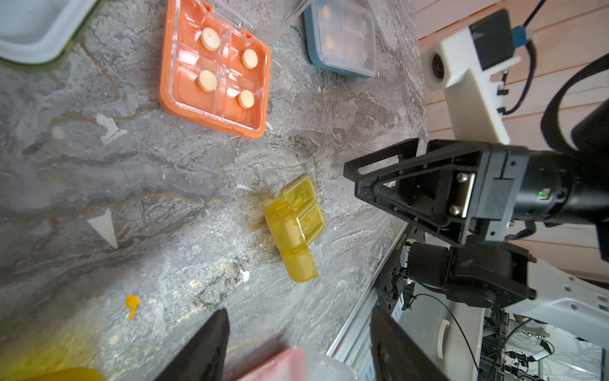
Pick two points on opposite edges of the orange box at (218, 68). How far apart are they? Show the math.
Actual size ≈ 7.0 cm
Opposite edges: (162, 63), (270, 73)
Size in pixels = sqrt((270 - 162)^2 + (73 - 63)^2) = 108 px
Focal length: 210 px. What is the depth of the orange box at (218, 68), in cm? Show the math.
Depth = focal length * actual size / size in pixels = 210 * 7.0 / 108 = 13.6 cm
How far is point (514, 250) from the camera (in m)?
0.288
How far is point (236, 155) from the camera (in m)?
0.161
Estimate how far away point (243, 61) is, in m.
0.146
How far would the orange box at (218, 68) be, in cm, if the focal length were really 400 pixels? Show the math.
Depth = focal length * actual size / size in pixels = 400 * 7.0 / 108 = 25.9 cm
